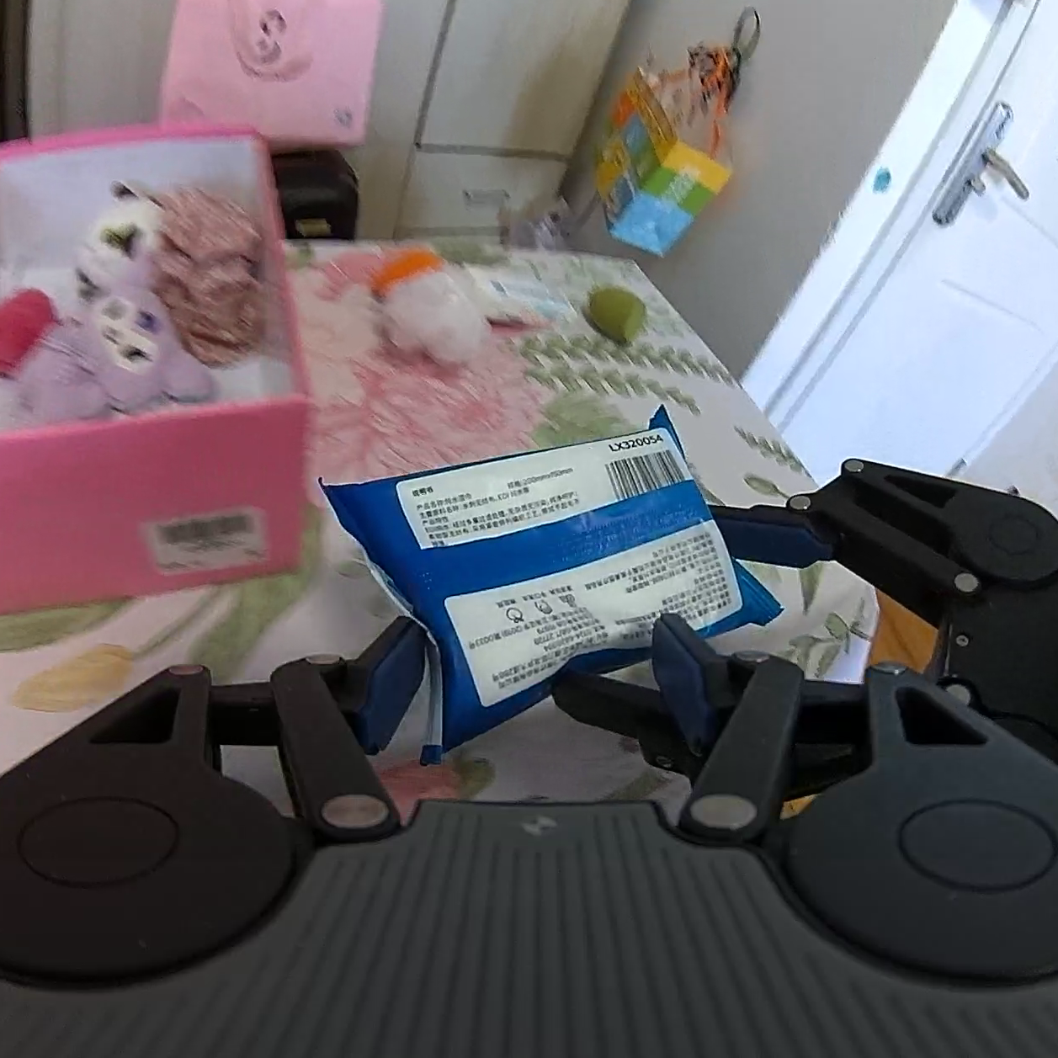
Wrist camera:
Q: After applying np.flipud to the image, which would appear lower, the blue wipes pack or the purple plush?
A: the purple plush
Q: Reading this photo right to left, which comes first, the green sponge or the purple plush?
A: the green sponge
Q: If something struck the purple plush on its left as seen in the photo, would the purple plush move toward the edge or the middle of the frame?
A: the middle
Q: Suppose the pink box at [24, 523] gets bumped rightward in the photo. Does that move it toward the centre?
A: yes
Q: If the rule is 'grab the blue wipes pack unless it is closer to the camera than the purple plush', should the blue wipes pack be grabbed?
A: no
